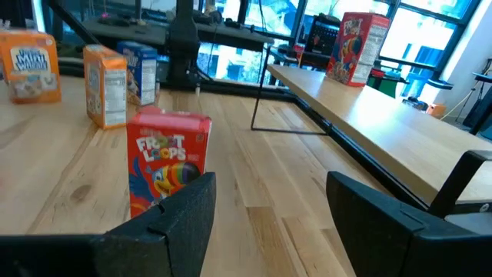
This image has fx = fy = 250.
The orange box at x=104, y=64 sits 38.4 centimetres from the camera.
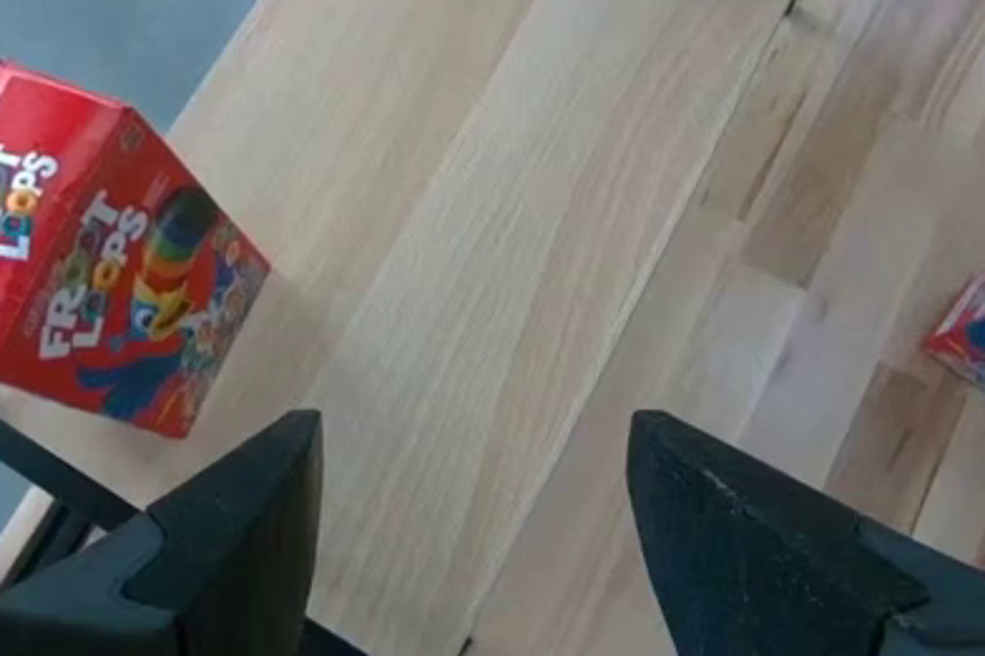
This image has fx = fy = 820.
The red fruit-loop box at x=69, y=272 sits 19.8 centimetres from the camera.
